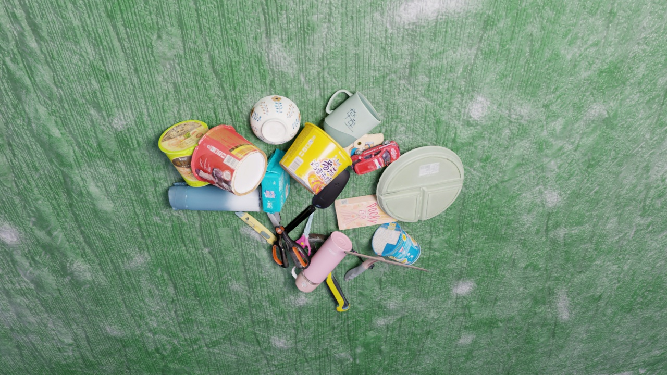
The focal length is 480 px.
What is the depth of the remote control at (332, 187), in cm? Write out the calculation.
Edges: (312, 204), (349, 171)
Real size across the line of sight ≈ 12.5 cm
Size in pixels = √((349 − 312)² + (204 − 171)²) = 50 px
Depth = focal length × real size ÷ size in pixels = 480 × 12.5 ÷ 50 = 120.0 cm
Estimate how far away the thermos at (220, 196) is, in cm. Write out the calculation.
Edges: (168, 195), (259, 198)
Real size across the line of sight ≈ 22.3 cm
Size in pixels = √((259 − 168)² + (198 − 195)²) = 91 px
Depth = focal length × real size ÷ size in pixels = 480 × 22.3 ÷ 91 = 117.6 cm
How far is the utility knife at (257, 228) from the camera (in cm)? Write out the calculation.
Edges: (237, 211), (273, 243)
Real size across the line of sight ≈ 12.7 cm
Size in pixels = √((273 − 237)² + (243 − 211)²) = 48 px
Depth = focal length × real size ÷ size in pixels = 480 × 12.7 ÷ 48 = 127.0 cm
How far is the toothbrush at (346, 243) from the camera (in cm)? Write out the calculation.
Edges: (332, 232), (369, 268)
Real size across the line of sight ≈ 14.5 cm
Size in pixels = √((369 − 332)² + (268 − 232)²) = 52 px
Depth = focal length × real size ÷ size in pixels = 480 × 14.5 ÷ 52 = 133.8 cm
